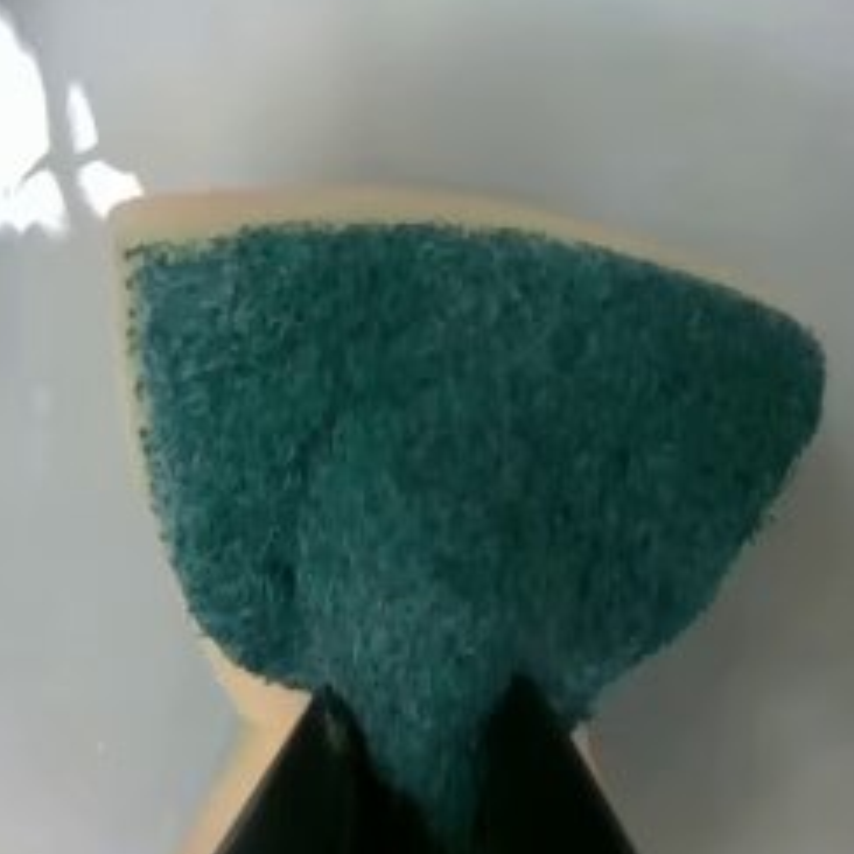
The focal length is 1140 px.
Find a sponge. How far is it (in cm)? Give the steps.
Location: (477, 411)
Endpoints: (125, 310), (640, 660)
Size in the image = sqrt((640 - 125)**2 + (660 - 310)**2) = 623 px
Real size ~ 5.3 cm
Distance = focal length * real size / size in the image = 1140 * 5.3 / 623 = 9.7 cm
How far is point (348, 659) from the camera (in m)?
0.089
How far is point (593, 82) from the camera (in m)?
0.127
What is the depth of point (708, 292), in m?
0.099
